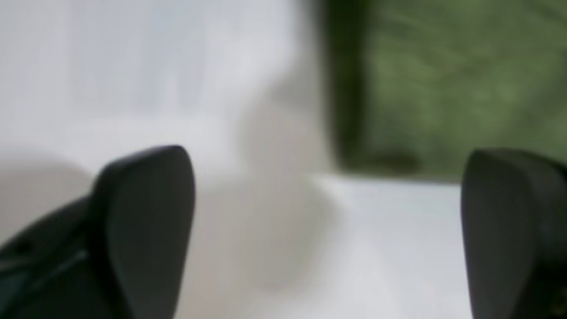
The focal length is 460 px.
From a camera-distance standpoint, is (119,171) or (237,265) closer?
(119,171)

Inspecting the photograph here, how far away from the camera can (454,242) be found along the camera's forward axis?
0.479 feet

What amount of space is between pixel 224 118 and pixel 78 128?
0.05 m

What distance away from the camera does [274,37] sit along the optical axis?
16.8 centimetres

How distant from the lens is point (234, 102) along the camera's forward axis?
16.2 centimetres

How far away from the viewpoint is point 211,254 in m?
0.15

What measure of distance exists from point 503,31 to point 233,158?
106 mm

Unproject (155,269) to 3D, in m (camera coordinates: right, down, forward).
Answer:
(-0.025, 0.022, 0.094)

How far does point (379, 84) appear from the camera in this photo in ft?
0.52

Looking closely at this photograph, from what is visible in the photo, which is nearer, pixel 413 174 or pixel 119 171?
pixel 119 171

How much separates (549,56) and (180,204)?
0.14 m

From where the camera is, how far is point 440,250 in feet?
0.48

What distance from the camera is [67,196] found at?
0.512 ft

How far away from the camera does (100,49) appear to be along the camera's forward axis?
16.9 cm

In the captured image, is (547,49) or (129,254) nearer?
(129,254)

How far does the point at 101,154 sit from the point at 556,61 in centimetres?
16.1

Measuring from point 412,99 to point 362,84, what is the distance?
0.02 m

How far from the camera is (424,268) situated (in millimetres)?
144

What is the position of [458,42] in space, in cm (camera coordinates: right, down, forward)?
(6.2, -4.1, 16.3)

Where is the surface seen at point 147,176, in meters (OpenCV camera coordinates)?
(-0.026, 0.004, 0.093)

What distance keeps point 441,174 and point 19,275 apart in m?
0.12
